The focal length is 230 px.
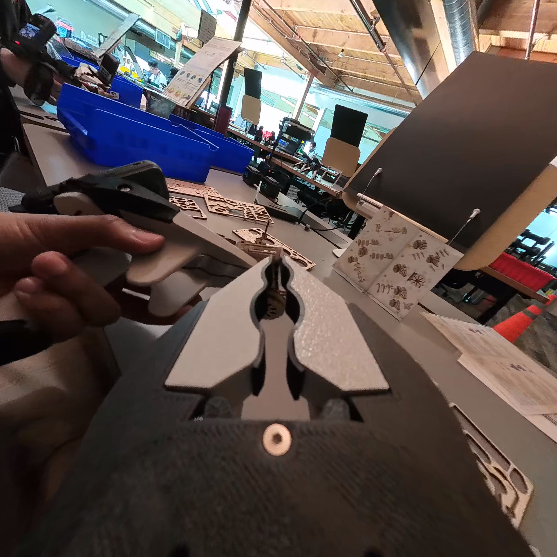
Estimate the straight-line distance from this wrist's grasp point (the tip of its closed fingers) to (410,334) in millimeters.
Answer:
368

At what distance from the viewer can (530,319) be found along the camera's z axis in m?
2.34

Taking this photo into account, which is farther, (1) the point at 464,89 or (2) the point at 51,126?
(2) the point at 51,126

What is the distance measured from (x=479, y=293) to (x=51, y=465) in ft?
15.42

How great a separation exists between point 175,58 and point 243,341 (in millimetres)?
6779

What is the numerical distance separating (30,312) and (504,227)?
2.055 feet

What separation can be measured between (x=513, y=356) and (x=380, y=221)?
0.42 m

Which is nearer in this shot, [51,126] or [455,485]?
[455,485]

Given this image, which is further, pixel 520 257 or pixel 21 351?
pixel 520 257

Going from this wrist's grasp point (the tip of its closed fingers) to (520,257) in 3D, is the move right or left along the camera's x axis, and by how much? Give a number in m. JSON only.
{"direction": "right", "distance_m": 1.713}

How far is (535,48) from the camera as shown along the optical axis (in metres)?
3.29

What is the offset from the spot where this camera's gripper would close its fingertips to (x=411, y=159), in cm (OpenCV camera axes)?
(29.5, -24.8, 36.5)

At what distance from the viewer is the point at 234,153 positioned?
951mm

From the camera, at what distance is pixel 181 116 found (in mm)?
948

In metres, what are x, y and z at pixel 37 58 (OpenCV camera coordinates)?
(-0.672, -0.615, 0.652)

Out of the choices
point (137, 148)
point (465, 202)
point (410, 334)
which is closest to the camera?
point (410, 334)

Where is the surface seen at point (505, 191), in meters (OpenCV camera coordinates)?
(0.416, -0.160, 0.429)

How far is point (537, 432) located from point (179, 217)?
52.1 cm

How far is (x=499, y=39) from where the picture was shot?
330.1cm

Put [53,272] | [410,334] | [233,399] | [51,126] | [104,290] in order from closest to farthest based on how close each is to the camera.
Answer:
1. [233,399]
2. [53,272]
3. [104,290]
4. [410,334]
5. [51,126]

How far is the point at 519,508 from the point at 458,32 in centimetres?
433.2

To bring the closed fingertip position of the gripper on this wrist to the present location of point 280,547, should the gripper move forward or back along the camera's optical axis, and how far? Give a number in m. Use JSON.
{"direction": "back", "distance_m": 0.115}

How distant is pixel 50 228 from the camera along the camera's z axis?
0.14 m

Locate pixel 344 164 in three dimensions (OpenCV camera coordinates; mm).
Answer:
(559, -965, 1971)

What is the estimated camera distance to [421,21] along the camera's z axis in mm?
3017

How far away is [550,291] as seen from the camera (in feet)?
11.89

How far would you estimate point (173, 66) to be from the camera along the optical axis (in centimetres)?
461.5
